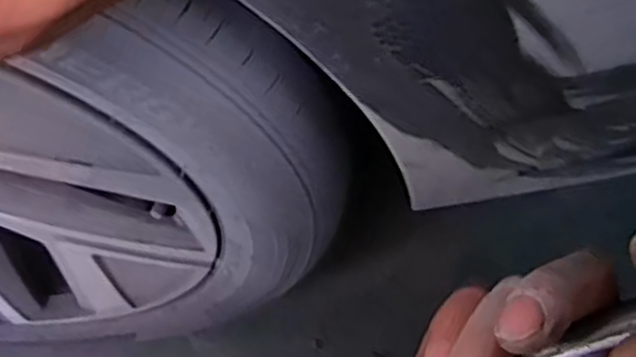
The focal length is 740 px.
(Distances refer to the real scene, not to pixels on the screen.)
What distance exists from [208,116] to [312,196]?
0.115m

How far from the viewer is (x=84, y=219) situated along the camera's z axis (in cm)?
58.0

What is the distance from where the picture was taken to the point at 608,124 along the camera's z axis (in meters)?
0.438

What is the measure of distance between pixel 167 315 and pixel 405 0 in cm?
47.3

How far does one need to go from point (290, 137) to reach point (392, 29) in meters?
0.146

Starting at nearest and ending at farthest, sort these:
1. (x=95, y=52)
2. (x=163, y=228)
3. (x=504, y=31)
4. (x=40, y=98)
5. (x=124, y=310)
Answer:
(x=504, y=31) → (x=95, y=52) → (x=40, y=98) → (x=163, y=228) → (x=124, y=310)

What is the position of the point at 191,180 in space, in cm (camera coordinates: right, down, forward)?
(-7.7, 0.2, 47.9)

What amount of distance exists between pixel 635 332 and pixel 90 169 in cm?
35.7

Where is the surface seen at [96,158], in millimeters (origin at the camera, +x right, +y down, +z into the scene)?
(-132, -12, 470)

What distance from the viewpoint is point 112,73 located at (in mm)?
385

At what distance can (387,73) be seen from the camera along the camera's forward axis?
35.7cm

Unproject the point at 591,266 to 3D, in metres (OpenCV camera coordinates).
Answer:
(0.093, 0.030, 0.241)

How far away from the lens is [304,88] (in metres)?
0.445

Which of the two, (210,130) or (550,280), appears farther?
(210,130)

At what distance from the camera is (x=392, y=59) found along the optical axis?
348 mm

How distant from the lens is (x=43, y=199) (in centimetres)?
56.8

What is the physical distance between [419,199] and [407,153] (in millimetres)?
100

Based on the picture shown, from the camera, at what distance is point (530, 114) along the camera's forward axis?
16.25 inches

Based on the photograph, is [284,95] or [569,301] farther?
[284,95]

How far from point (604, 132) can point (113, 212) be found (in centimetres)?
35.5

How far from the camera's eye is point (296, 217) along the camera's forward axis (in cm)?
52.7

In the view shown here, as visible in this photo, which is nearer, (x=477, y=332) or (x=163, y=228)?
(x=477, y=332)

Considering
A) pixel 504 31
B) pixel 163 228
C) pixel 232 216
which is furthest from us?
pixel 163 228
